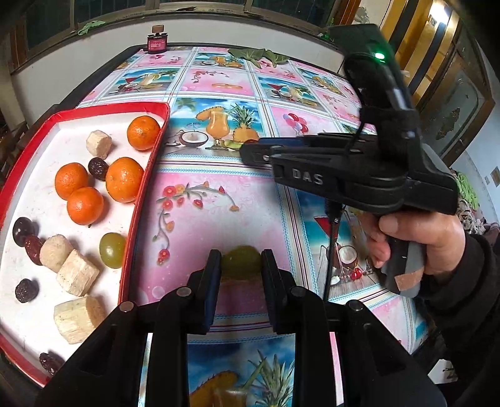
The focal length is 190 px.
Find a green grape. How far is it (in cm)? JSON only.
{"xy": [241, 261], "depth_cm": 11.1}
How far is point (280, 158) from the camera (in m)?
0.11
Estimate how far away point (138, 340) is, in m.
0.05
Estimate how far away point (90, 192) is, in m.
0.12
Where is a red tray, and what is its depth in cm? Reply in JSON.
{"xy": [147, 175], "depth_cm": 13.8}
